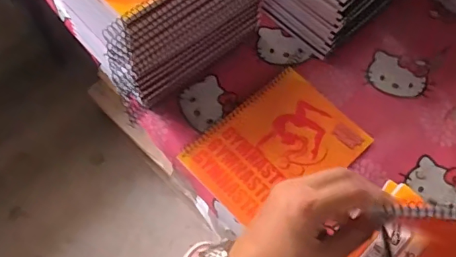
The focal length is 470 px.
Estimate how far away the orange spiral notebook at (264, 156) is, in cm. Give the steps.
Edges: (215, 197), (333, 104)
Real size ≈ 18.6 cm
Size in pixels = √((333 - 215)² + (197 - 104)²) = 150 px
Depth = focal length × real size / size in pixels = 470 × 18.6 / 150 = 58.3 cm
